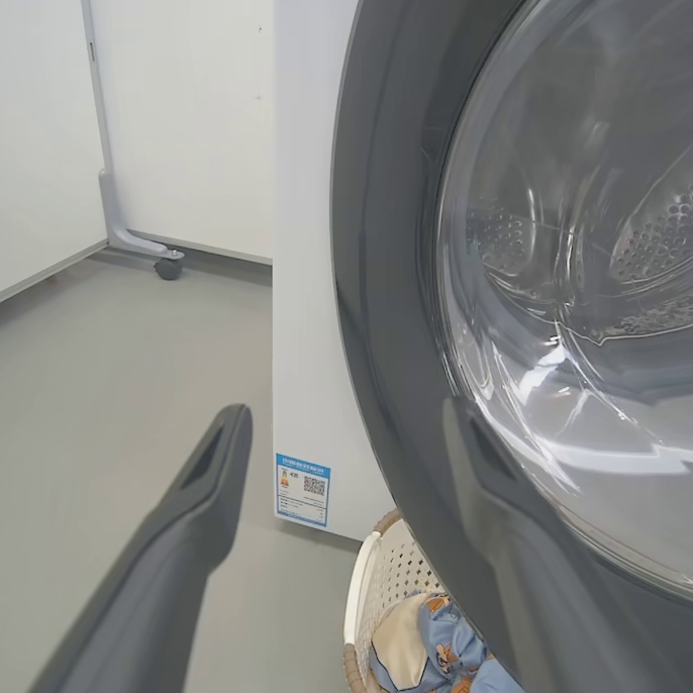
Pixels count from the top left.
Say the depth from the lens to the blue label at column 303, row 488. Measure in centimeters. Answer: The range from the camera to the blue label at column 303, row 488 is 57.1cm.
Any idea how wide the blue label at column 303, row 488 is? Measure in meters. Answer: The true width of the blue label at column 303, row 488 is 0.064m.
